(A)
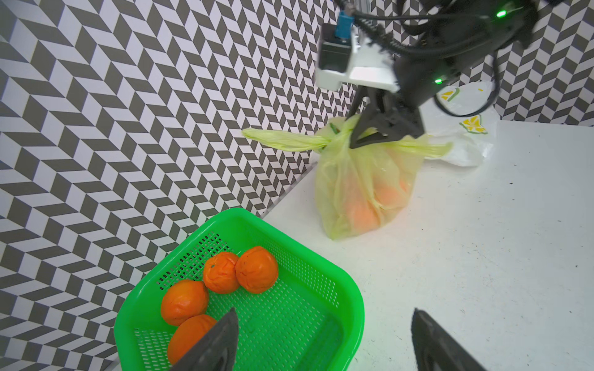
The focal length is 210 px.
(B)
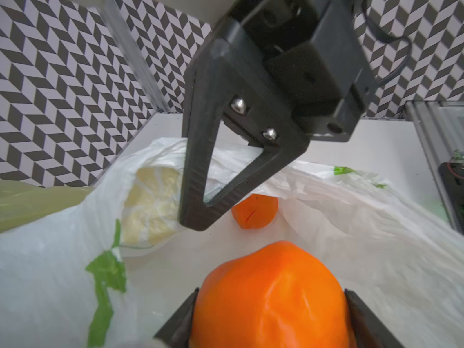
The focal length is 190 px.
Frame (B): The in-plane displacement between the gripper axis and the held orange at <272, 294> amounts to 0.4 cm right and 2.6 cm up.
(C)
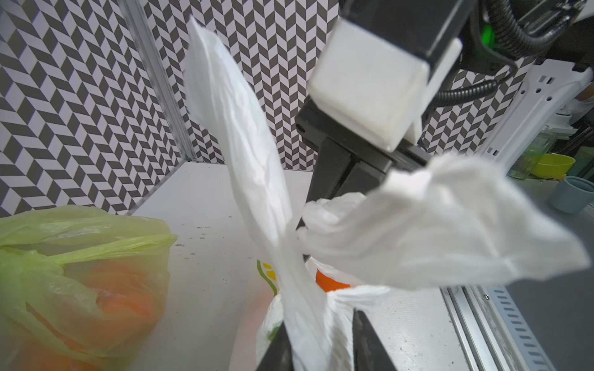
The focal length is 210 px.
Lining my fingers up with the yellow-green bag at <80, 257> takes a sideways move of 27.7 cm left.
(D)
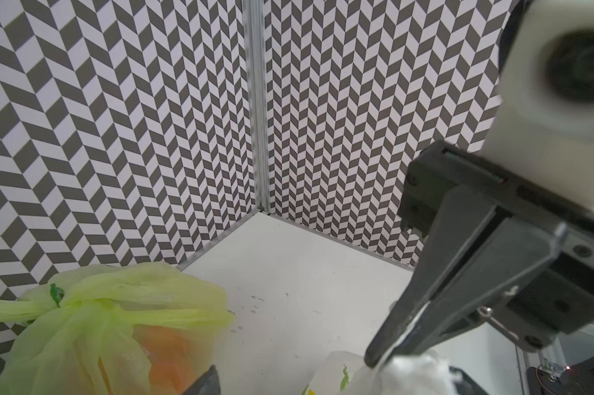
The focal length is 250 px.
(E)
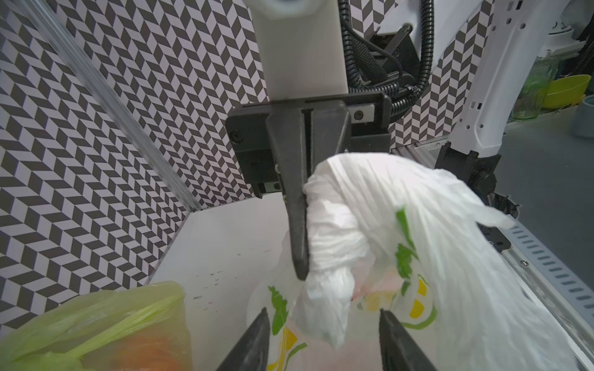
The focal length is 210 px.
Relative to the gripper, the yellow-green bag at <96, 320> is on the left.
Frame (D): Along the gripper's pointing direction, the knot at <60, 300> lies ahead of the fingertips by 14.5 cm.
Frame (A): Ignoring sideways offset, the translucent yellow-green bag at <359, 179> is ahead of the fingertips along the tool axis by 26.0 cm.
